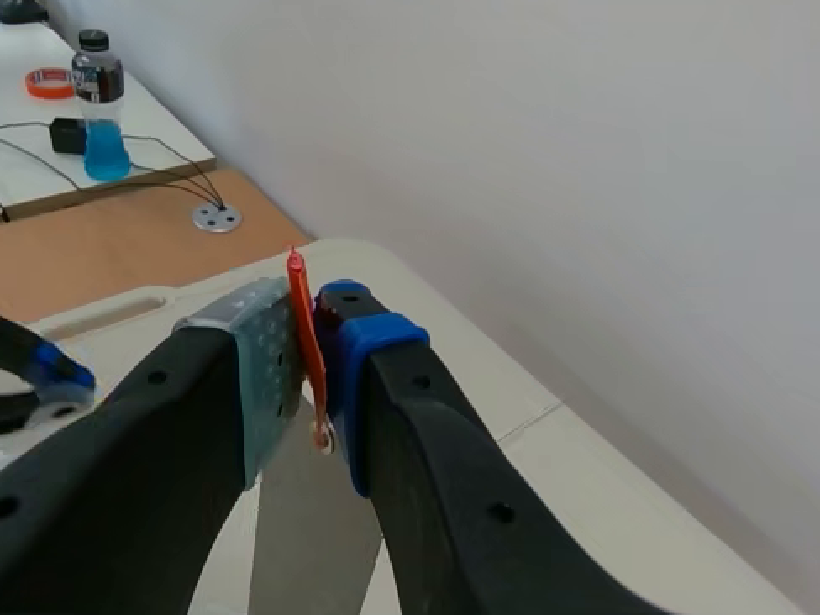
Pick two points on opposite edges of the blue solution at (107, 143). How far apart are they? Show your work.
Physical size ≈ 9.0 cm
Edges: (107, 121), (107, 180)
Apparent size = 180 - 121 = 59 px
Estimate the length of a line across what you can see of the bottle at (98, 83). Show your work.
Physical size ≈ 22.6 cm
Edges: (94, 31), (106, 180)
Apparent size = sqrt((106 - 94)^2 + (180 - 31)^2) = 149 px
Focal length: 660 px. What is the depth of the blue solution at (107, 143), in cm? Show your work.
Distance from the camera = focal length * physical size / apparent size = 660 * 9.0 / 59 = 100.7 cm
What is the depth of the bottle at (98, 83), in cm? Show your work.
Distance from the camera = focal length * physical size / apparent size = 660 * 22.6 / 149 = 100.1 cm
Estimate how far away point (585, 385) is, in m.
0.694
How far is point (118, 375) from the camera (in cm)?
48.8
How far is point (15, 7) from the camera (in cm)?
140.6
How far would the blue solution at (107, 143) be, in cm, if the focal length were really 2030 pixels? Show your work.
Distance from the camera = focal length * physical size / apparent size = 2030 * 9.0 / 59 = 309.7 cm
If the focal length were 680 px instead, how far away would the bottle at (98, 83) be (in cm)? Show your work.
Distance from the camera = focal length * physical size / apparent size = 680 * 22.6 / 149 = 103.1 cm
